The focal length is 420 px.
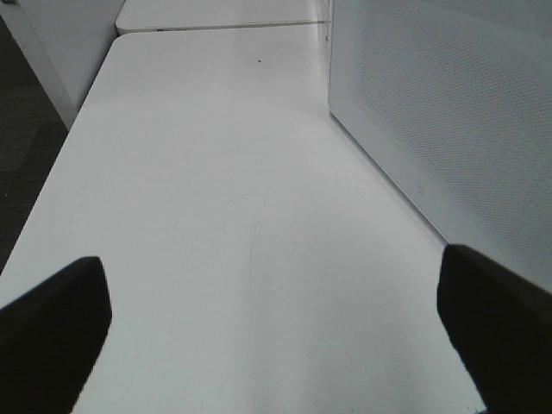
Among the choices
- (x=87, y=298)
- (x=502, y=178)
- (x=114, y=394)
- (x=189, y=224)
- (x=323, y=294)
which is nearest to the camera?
(x=87, y=298)

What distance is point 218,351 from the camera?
1.175ft

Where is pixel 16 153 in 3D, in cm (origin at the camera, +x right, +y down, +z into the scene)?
(-100.7, -13.7, 168.0)

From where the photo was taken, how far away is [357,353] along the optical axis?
1.147ft

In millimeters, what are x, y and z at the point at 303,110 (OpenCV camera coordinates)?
(38, -103, 567)

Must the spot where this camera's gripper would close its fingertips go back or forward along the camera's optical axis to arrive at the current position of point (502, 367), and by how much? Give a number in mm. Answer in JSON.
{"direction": "back", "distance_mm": 27}

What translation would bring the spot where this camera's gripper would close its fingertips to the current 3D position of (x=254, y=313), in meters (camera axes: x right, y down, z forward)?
(-0.017, 0.079, 0.258)

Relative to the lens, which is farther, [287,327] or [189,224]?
[189,224]

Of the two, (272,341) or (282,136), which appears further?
(282,136)

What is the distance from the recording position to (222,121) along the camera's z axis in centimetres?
56.3

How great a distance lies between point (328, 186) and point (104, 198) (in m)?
0.25

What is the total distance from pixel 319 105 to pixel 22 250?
38.6 cm

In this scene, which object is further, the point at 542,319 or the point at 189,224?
the point at 189,224

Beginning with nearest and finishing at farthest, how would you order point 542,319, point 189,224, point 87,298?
1. point 542,319
2. point 87,298
3. point 189,224

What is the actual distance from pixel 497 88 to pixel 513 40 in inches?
1.35

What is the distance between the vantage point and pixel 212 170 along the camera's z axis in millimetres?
502

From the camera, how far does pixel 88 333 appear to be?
10.9 centimetres

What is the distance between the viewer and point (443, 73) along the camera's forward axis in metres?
0.33

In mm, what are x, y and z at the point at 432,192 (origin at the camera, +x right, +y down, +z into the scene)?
(152, 4, 410)

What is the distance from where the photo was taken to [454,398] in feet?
1.06

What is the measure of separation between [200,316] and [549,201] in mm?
285

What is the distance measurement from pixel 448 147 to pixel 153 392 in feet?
1.02

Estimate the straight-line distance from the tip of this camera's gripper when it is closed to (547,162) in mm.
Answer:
236

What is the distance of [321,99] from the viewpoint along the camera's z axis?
0.58m

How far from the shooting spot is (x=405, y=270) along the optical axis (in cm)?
39.8

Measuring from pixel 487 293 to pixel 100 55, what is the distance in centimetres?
72.1

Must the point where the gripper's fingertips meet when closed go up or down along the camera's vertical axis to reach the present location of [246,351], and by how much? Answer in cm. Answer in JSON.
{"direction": "down", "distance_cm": 10.4}
